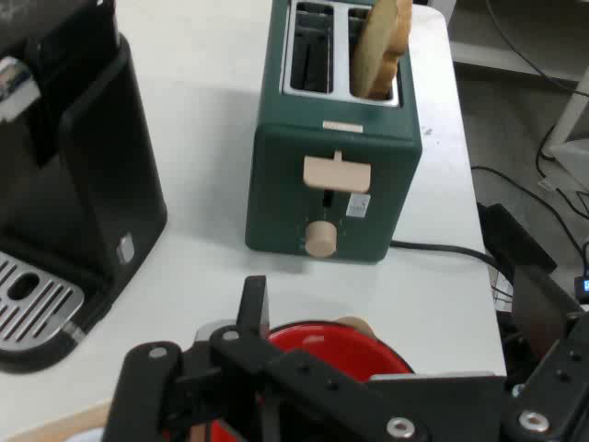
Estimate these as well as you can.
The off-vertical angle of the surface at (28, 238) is 3 deg.
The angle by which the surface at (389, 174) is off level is 88 deg.
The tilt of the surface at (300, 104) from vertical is 88 deg.
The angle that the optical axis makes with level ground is 50 deg.
